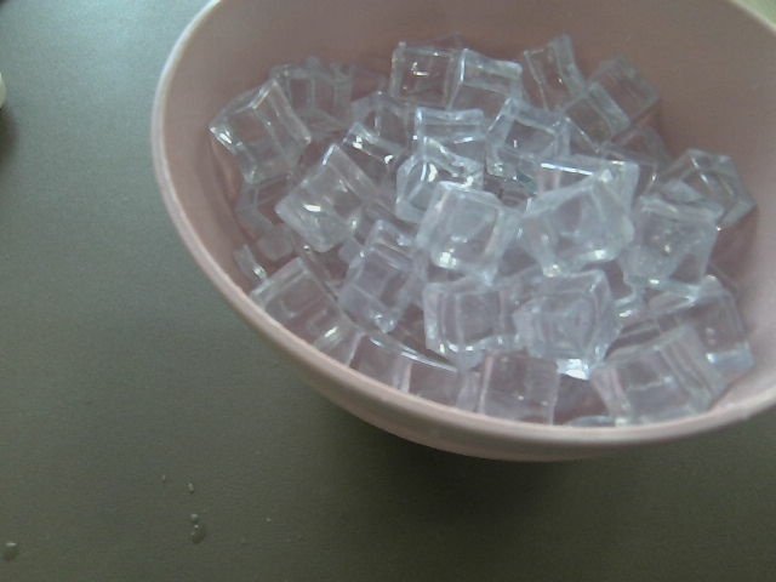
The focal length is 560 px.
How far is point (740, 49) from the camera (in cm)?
20.2
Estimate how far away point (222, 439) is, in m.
0.204
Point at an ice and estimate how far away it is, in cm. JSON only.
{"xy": [260, 127], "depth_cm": 18.6}
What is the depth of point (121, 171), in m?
0.269
